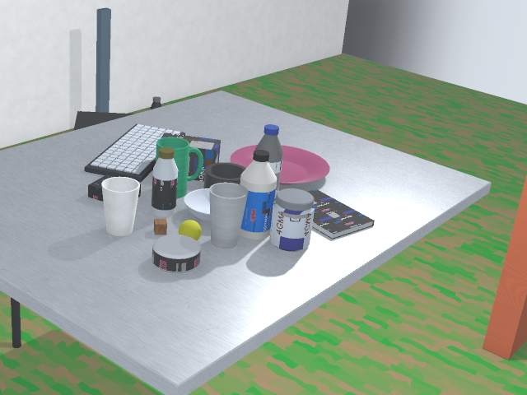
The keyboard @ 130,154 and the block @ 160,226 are 0.36 m apart.
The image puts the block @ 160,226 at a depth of 1.51 m.
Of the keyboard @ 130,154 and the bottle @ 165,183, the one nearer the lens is the bottle.
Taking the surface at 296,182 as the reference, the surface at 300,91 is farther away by 3.77 m.
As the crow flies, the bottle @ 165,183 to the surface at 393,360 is 1.52 m.
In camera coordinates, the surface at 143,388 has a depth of 2.53 m.
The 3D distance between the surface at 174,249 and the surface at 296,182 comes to 0.47 m.
